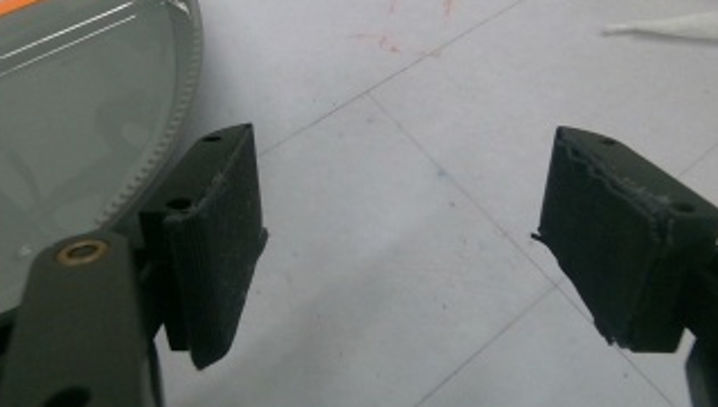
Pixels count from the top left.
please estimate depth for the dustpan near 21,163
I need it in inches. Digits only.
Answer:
6.6
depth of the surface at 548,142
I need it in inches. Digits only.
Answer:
6.6
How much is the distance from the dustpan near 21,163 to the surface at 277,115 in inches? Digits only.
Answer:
3.4
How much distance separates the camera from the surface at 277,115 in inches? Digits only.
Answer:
6.9
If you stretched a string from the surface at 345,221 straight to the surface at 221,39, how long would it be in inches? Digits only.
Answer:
3.7
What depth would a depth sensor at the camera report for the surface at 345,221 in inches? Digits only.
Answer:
6.1
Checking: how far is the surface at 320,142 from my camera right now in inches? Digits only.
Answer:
6.7
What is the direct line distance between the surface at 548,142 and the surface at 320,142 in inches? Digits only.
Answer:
3.1
